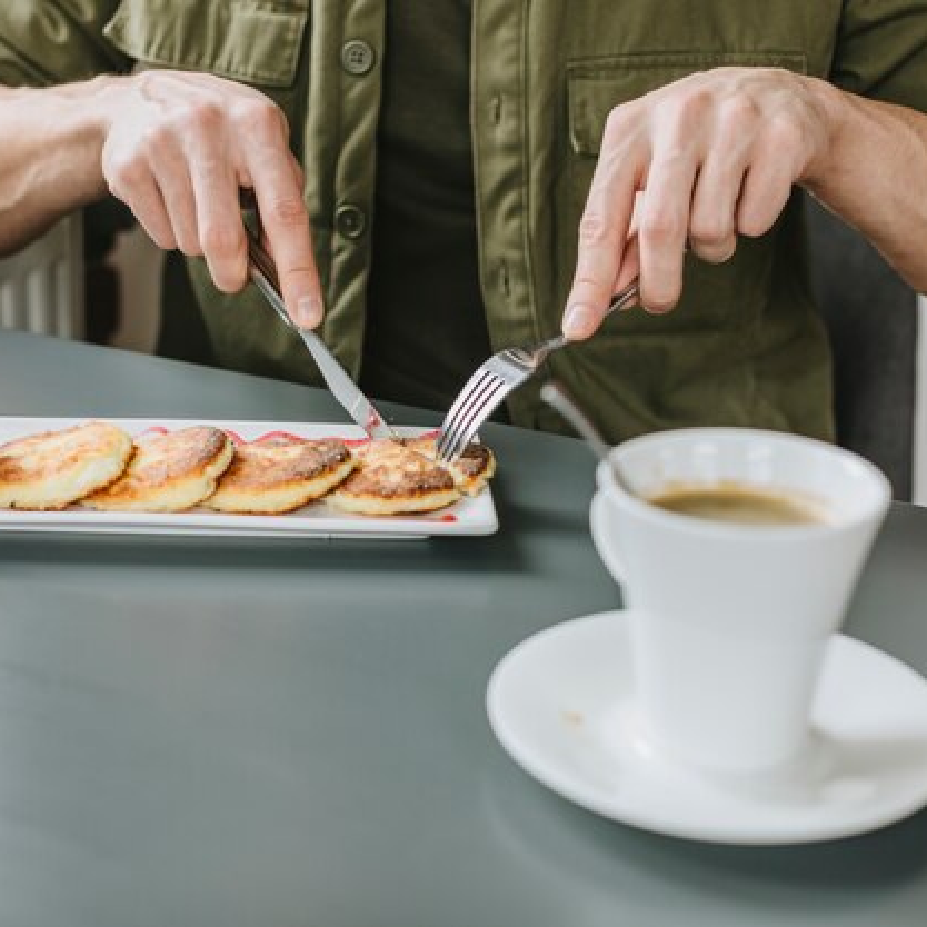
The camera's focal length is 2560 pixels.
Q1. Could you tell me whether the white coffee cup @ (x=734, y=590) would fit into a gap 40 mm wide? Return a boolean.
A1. false

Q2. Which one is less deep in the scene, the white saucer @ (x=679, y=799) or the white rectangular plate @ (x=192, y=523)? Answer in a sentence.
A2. Looking at the white saucer @ (x=679, y=799) and the white rectangular plate @ (x=192, y=523), the camera sits closer to the white saucer.

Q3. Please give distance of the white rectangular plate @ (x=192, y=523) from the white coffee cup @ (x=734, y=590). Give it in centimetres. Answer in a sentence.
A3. The white rectangular plate @ (x=192, y=523) and the white coffee cup @ (x=734, y=590) are 29.3 cm apart.

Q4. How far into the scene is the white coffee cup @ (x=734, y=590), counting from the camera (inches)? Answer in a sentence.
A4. Along the camera's viewing axis, the white coffee cup @ (x=734, y=590) is 33.5 in out.

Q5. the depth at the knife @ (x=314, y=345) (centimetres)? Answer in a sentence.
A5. The camera sees the knife @ (x=314, y=345) at a depth of 117.9 cm.

